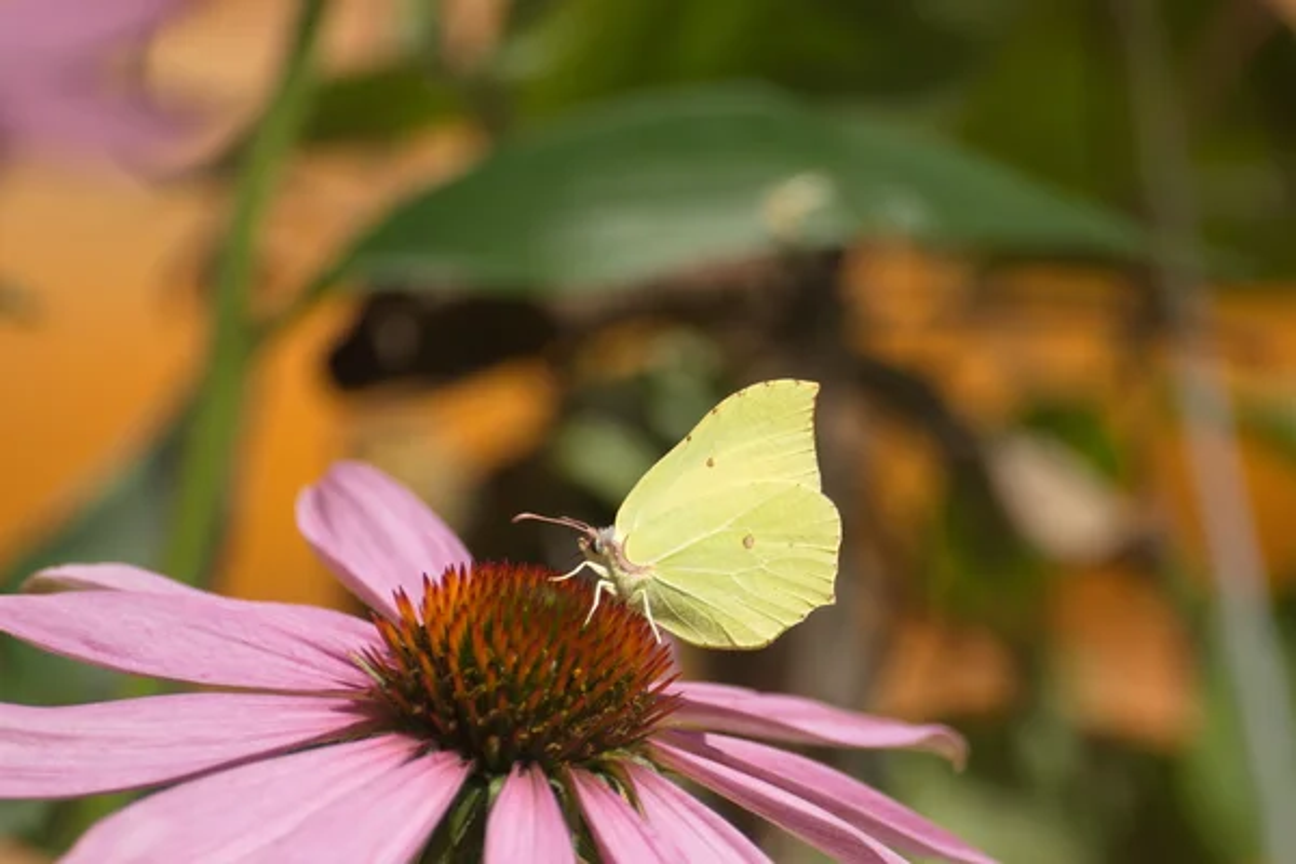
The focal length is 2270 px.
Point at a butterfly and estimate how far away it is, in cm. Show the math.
Position in the image: (726, 528)
Edges: (592, 614), (817, 385)
Size in the image = √((817 − 592)² + (614 − 385)²) = 321 px
True size ≈ 3.5 cm
Distance from the camera = focal length × true size ÷ size in the image = 2270 × 3.5 ÷ 321 = 24.8 cm
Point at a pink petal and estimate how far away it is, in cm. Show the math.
Position in the image: (804, 722)
Edges: (681, 705), (966, 746)
Size in the image = √((966 − 681)² + (746 − 705)²) = 288 px
True size ≈ 3.2 cm
Distance from the camera = focal length × true size ÷ size in the image = 2270 × 3.2 ÷ 288 = 25.2 cm
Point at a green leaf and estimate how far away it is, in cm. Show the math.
Position in the image: (707, 197)
Edges: (344, 255), (1128, 223)
Size in the image = √((1128 − 344)² + (255 − 223)²) = 785 px
True size ≈ 13.2 cm
Distance from the camera = focal length × true size ÷ size in the image = 2270 × 13.2 ÷ 785 = 38.2 cm
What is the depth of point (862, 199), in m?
0.387
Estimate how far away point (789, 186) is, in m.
0.385
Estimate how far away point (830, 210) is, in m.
0.390
